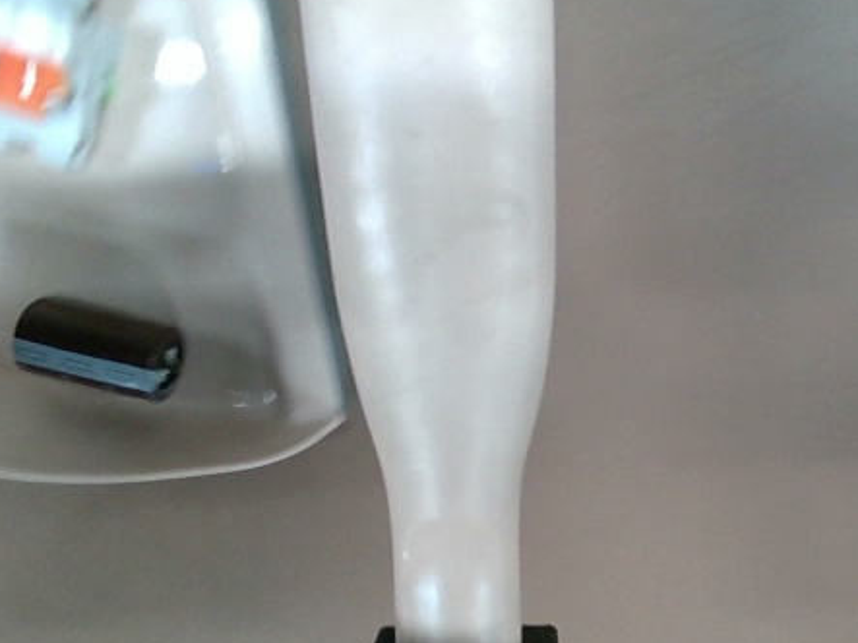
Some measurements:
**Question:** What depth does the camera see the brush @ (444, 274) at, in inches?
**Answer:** It's 5.4 in away.

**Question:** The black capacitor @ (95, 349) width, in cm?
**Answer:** 2.9 cm wide.

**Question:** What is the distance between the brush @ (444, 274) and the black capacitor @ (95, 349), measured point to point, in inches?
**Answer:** Somewhere around 7.9 in.

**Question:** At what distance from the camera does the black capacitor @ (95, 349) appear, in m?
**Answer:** I'd estimate 0.278 m.

